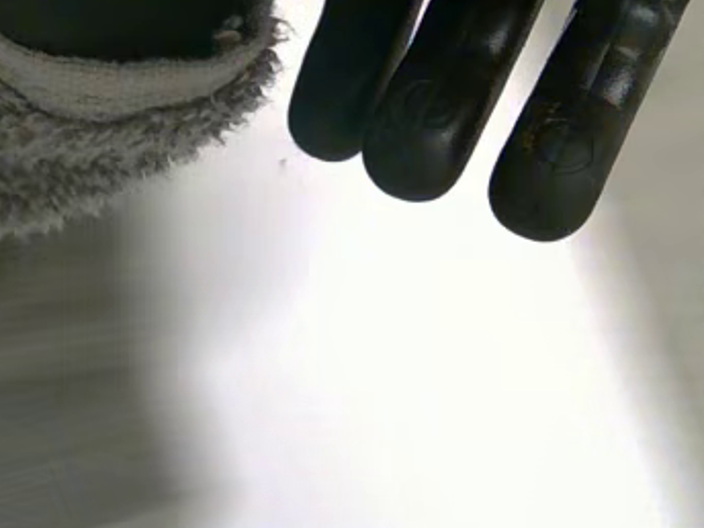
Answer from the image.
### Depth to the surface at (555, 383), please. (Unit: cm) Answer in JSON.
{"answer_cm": 50.2}

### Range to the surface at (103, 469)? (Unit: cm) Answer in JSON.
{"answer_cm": 25.9}

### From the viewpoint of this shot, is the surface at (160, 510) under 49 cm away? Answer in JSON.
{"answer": true}

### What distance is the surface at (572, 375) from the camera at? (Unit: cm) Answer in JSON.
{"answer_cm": 52.1}

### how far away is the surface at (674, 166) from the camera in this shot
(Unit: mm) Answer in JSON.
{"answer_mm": 610}

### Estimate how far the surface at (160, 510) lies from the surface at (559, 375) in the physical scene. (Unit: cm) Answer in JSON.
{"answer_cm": 30.7}

